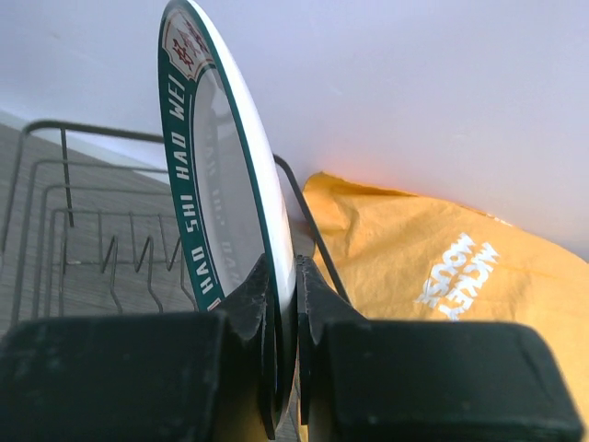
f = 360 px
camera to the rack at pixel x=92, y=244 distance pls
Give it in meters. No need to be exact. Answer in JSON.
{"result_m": 0.37}
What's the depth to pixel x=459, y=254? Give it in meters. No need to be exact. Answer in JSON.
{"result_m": 0.41}
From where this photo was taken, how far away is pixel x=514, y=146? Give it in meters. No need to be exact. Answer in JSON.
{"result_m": 0.46}
